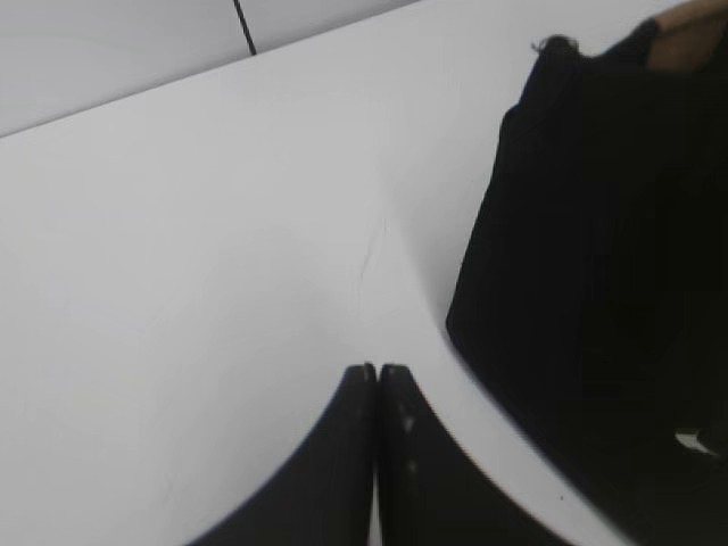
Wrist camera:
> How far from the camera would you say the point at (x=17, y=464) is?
0.308m.
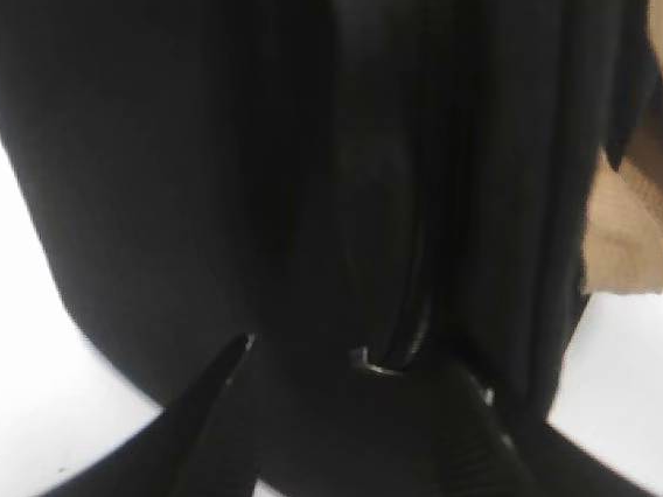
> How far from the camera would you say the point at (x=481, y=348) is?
0.117m.
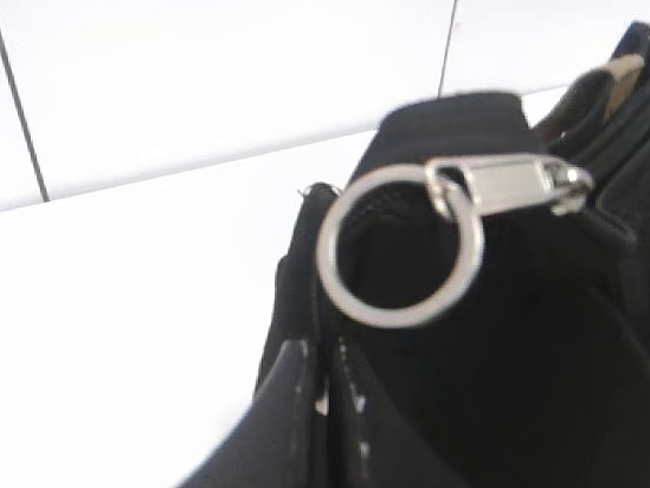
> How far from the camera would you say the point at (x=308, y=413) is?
0.090m.
